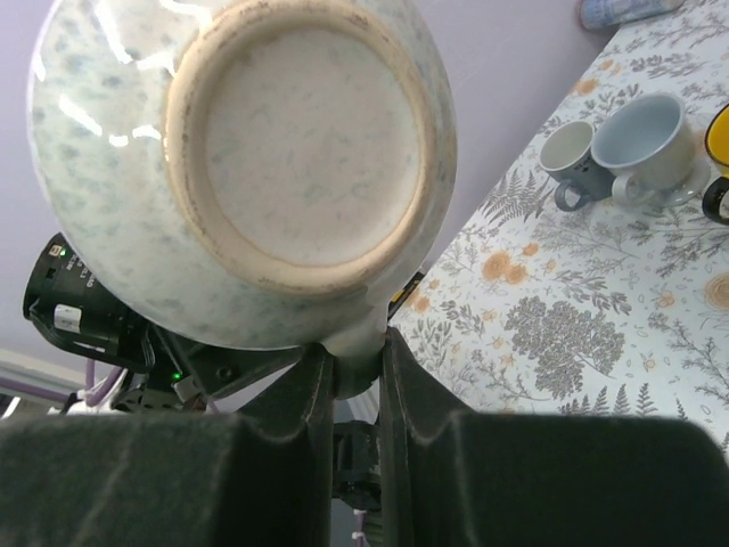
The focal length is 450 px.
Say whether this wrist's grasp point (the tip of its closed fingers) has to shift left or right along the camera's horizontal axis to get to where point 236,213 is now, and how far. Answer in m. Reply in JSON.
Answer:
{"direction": "left", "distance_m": 0.022}

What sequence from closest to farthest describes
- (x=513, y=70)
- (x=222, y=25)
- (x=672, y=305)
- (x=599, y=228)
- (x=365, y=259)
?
(x=222, y=25), (x=365, y=259), (x=672, y=305), (x=599, y=228), (x=513, y=70)

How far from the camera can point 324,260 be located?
88 millimetres

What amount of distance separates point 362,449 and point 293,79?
0.471m

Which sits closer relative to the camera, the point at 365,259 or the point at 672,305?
the point at 365,259

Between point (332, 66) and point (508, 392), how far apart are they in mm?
509

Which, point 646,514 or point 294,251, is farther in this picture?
point 294,251

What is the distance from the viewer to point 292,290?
3.33 inches

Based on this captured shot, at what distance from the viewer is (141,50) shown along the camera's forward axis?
0.237 feet

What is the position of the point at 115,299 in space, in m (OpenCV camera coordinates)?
(-0.143, 0.012, 0.255)

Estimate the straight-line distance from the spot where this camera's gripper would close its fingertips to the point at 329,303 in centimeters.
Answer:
5.3

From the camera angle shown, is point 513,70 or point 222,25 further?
point 513,70

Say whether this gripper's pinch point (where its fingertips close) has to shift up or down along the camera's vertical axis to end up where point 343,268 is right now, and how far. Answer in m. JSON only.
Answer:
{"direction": "up", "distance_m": 0.021}

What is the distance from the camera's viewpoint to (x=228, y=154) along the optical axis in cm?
7.6

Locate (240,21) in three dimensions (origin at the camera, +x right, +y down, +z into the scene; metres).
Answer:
(-0.019, -0.040, 0.069)

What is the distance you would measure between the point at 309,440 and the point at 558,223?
1.926 ft

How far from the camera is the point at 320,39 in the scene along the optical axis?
0.075 m

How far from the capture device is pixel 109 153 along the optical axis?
7.5cm

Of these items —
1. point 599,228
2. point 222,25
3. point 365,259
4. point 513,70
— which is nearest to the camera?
point 222,25

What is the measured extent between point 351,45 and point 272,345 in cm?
6.6

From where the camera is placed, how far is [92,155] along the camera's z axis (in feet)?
0.249

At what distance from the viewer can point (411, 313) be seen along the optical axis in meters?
0.732

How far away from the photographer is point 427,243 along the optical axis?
105 mm

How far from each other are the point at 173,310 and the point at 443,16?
677 millimetres

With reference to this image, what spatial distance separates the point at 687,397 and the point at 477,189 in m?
0.466

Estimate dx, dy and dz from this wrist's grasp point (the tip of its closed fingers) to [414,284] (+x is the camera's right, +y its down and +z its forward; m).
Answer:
(0.084, -0.009, 0.606)

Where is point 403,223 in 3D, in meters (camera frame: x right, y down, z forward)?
(0.008, -0.011, 0.090)
